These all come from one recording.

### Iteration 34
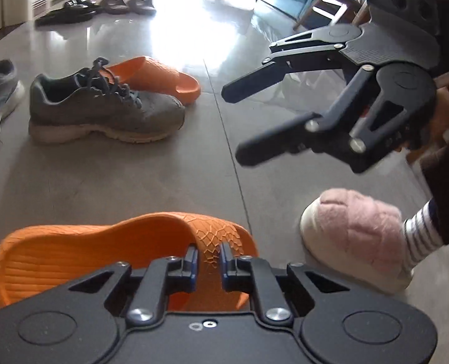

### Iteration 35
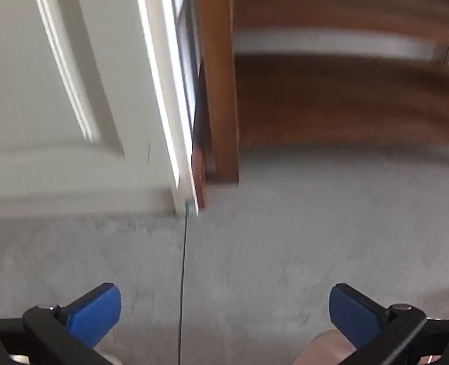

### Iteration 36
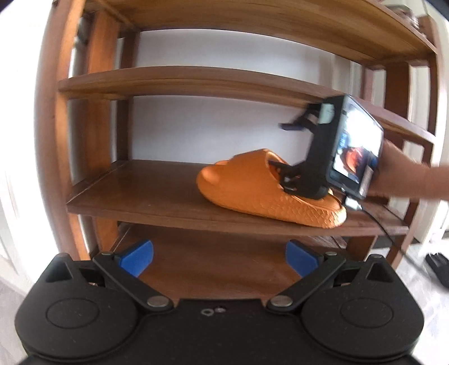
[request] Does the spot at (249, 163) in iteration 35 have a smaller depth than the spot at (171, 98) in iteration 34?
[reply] no
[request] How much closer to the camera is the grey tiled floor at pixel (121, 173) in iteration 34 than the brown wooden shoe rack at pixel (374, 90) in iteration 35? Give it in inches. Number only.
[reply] 13.9
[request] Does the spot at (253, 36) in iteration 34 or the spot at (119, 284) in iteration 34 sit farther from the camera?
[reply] spot at (253, 36) in iteration 34
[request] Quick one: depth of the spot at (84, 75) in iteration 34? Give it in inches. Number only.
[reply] 8.6
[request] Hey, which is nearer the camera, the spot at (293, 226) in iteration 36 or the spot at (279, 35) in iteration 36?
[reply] spot at (293, 226) in iteration 36
